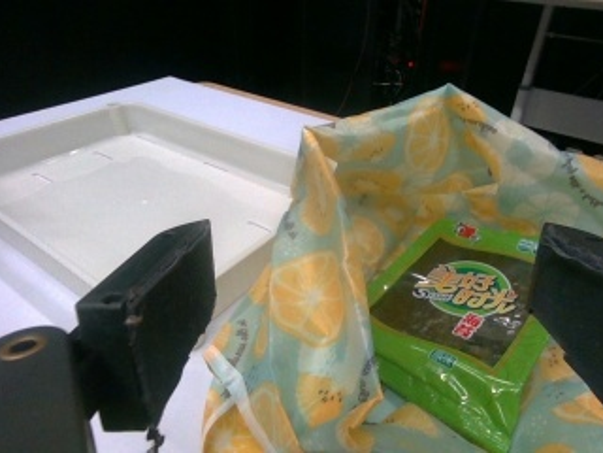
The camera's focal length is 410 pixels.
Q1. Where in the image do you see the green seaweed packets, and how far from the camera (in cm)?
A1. (458, 319), 22.6 cm

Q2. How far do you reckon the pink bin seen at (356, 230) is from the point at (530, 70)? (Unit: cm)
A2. no pink bin in this image

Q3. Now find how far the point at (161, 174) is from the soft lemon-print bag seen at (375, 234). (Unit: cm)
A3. 24.8 cm

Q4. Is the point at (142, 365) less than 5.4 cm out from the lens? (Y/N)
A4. N

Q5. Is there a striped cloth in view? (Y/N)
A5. N

